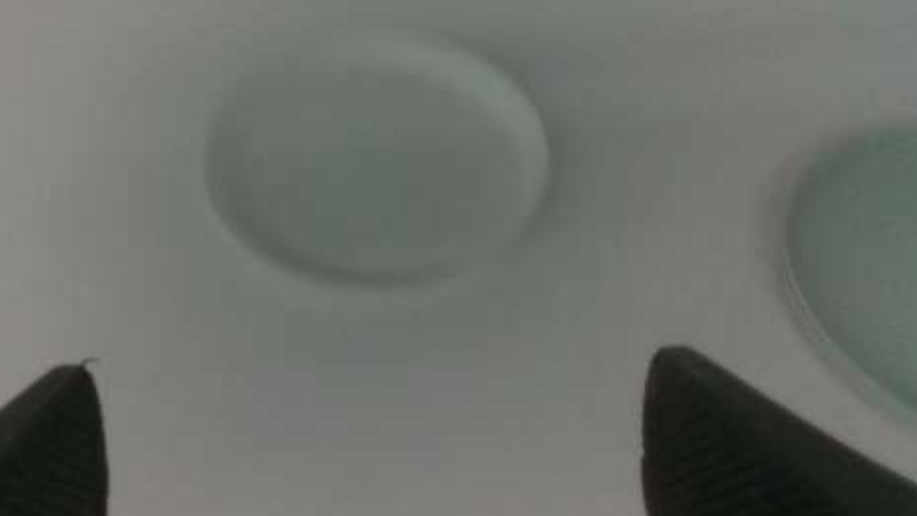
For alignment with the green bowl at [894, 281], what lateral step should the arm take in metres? 0.257 right
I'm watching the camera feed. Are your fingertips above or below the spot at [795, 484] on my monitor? above
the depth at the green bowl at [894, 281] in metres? 0.424
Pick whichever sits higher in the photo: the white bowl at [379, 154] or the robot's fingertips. the white bowl at [379, 154]
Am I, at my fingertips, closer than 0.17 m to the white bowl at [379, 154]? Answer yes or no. no
